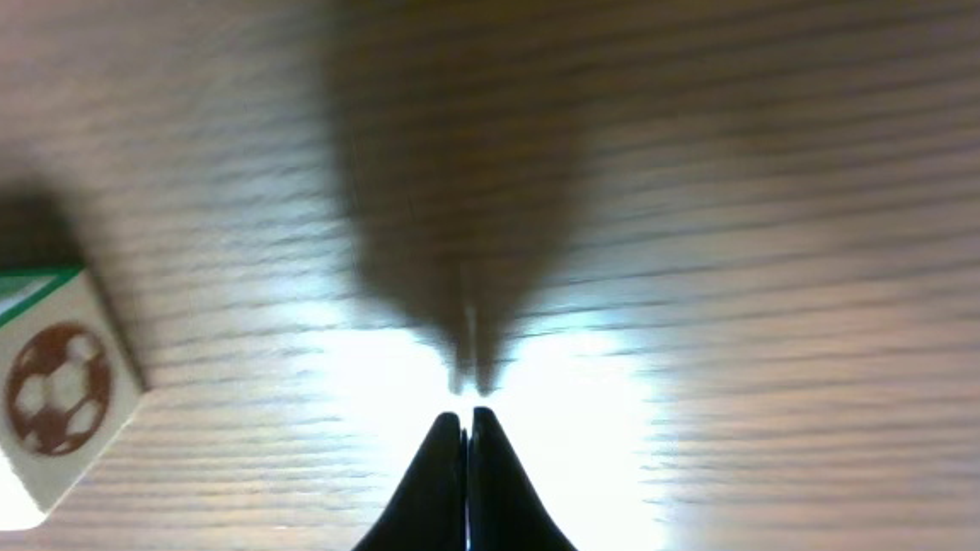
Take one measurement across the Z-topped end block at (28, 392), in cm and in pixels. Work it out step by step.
Physical span ≈ 4.2 cm
Edges: (28, 272), (28, 527)
Span in the image = 527 − 272 = 255 px
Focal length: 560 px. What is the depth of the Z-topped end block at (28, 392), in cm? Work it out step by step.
Depth = focal length × physical span / span in the image = 560 × 4.2 / 255 = 9.2 cm
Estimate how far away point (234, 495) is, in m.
0.12
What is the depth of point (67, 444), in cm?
9.1
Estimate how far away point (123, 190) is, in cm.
9.1
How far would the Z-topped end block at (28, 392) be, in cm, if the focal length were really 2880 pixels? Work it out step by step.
Depth = focal length × physical span / span in the image = 2880 × 4.2 / 255 = 47.4 cm
